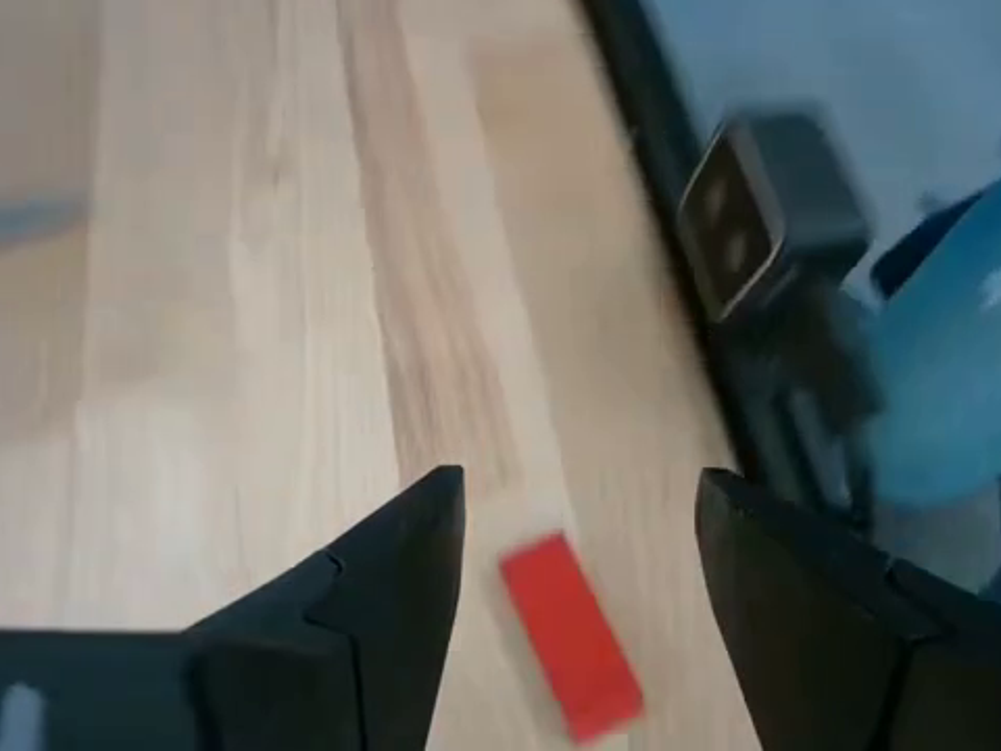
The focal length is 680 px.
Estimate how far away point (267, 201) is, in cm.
23.6
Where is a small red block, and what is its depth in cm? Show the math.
Position in the image: (570, 639)
Edges: (535, 652), (607, 621)
Size in the image = √((607 − 535)² + (652 − 621)²) = 78 px
True size ≈ 2.1 cm
Distance from the camera = focal length × true size / size in the image = 680 × 2.1 / 78 = 18.3 cm
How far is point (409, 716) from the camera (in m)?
0.076
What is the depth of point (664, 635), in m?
0.180
